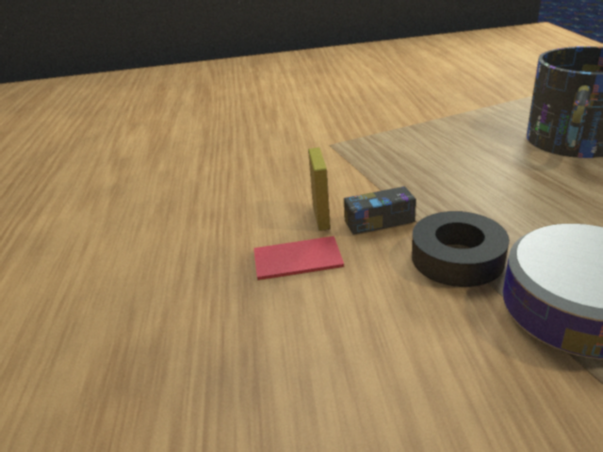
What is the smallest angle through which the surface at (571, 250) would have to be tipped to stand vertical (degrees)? 90 deg.
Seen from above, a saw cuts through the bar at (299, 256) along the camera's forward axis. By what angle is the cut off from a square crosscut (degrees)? 8 deg.
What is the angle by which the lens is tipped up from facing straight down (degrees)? 57 deg.
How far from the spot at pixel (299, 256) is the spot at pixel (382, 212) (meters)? 0.071 meters.
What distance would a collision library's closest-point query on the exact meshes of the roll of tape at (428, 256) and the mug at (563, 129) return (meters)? 0.127 meters.
